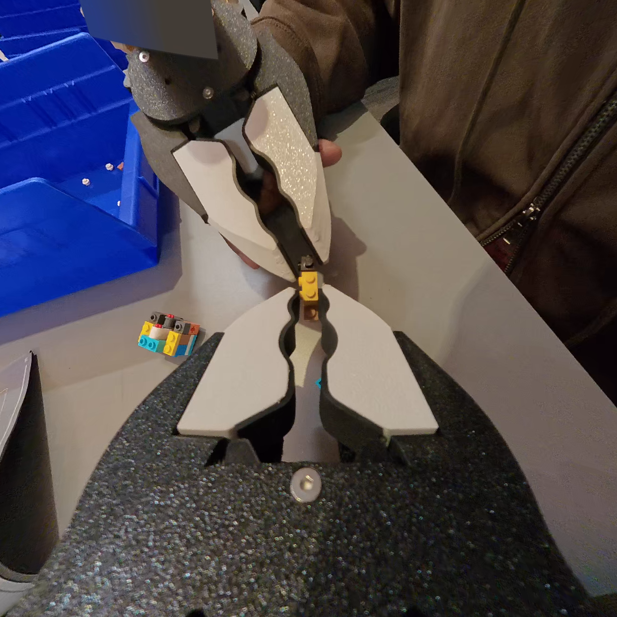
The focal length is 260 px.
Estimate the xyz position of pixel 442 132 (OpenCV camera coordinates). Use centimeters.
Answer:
(11.4, -14.9, 21.9)

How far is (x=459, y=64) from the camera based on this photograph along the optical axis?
18.4 centimetres

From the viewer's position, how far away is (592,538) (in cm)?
12.2

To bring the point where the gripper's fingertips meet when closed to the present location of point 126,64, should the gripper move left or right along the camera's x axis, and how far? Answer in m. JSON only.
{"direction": "left", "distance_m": 0.277}

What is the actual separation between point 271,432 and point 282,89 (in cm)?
16.1

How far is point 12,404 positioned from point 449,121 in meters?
0.401

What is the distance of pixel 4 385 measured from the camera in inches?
8.26

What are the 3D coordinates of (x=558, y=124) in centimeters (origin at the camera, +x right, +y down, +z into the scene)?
(14.3, -10.6, 14.8)

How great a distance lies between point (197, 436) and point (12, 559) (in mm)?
222

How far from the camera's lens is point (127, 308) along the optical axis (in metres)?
0.228

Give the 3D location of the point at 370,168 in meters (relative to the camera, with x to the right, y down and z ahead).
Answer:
(0.060, -0.134, 0.248)

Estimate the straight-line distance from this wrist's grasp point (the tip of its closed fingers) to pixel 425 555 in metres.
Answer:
0.115

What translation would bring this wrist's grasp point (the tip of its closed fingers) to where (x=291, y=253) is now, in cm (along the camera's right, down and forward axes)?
(-1.4, -4.0, 8.8)

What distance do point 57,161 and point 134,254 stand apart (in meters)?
0.220

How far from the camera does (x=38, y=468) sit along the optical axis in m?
0.182

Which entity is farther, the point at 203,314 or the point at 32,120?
the point at 32,120

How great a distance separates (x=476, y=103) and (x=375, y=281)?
0.141 meters

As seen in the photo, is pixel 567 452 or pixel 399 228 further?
pixel 399 228

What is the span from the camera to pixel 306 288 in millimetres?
133

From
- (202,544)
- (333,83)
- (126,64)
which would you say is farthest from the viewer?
(126,64)

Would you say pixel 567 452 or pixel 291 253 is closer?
pixel 567 452

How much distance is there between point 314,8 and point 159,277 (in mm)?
274

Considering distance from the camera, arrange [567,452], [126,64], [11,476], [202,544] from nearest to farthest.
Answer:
[202,544], [567,452], [11,476], [126,64]

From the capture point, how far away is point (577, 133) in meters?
0.138

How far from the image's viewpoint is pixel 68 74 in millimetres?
253

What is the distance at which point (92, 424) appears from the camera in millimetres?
189

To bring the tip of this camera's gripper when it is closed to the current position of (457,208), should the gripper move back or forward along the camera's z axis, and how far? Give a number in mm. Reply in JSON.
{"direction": "forward", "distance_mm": 98}
